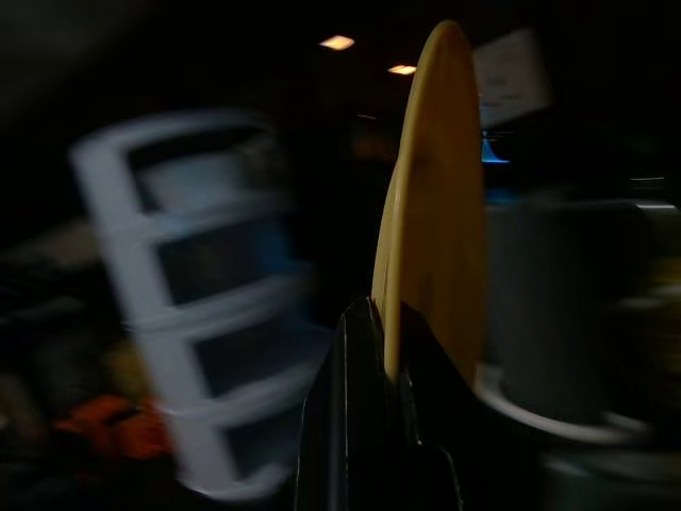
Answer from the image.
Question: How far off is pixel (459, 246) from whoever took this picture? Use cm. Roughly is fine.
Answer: Around 18 cm.

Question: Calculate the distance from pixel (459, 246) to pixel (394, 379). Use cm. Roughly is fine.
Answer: I get 12 cm.

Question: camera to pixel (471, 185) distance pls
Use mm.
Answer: The camera is 187 mm from pixel (471, 185).

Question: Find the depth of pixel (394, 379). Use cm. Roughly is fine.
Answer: 7 cm, roughly.

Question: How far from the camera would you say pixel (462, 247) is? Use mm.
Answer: I'd estimate 184 mm.

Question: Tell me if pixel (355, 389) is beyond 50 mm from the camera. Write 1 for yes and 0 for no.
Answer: 1

